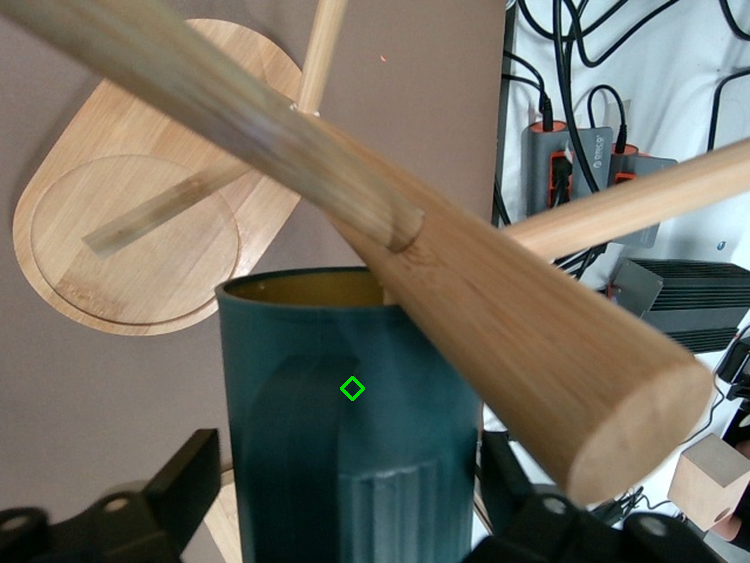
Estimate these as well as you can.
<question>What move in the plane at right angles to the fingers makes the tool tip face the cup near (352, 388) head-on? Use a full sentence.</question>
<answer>The sideways and vertical offset from the gripper's axis to the cup near (352, 388) is 0.4 cm to the right and 4.4 cm up.</answer>
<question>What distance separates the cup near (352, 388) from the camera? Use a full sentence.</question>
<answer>The distance between the lens and the cup near (352, 388) is 10.3 cm.</answer>
